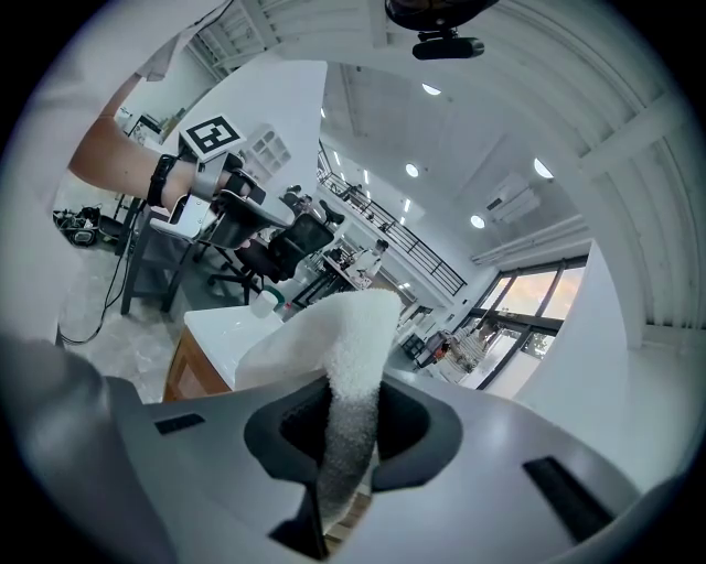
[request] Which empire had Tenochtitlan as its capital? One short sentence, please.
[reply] Tenochtitlan was the capital of the Aztec Empire.
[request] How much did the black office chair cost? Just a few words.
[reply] Can't tell from the photo.
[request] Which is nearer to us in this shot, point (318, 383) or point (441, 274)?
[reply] point (318, 383)
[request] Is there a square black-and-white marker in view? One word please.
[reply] Yes
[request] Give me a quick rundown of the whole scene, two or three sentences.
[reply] A gripper in the foreground is holding a white fuzzy cloth near a white-topped table or cabinet with wooden sides. At left, a person's arm with a black wrist strap is next to a device carrying a square black-and-white marker. Behind that is a bright, high-ceilinged workspace with desks, office chairs, a railed upper level and large windows.
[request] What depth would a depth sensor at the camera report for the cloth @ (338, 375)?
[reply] 0.3 feet
